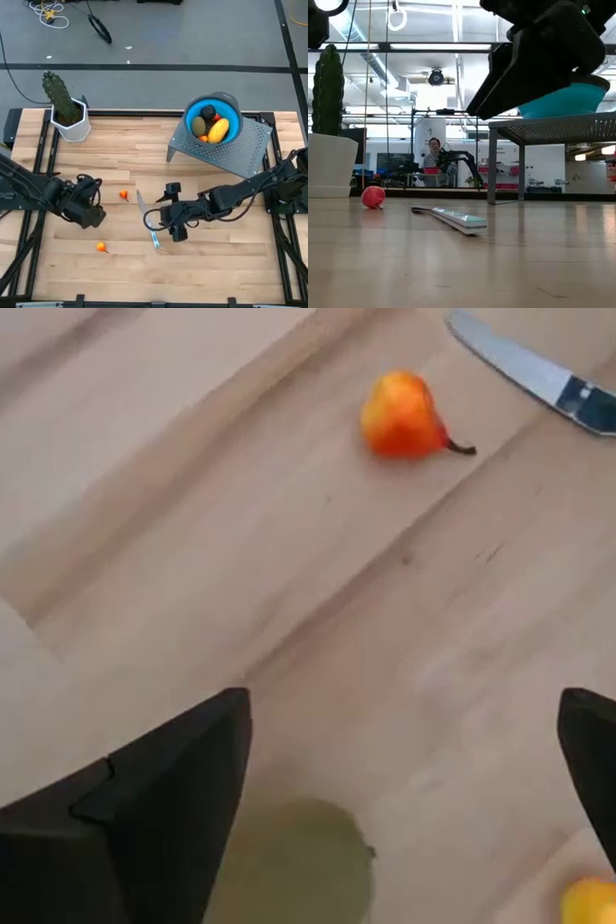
How much more forward travel do the fingers need to be level with the olive-brown fruit at column 294, row 859? Answer: 73 millimeters
Exercise: find the lateral displacement from the fingertips to the olive-brown fruit at column 294, row 859. Answer: Left by 35 millimeters
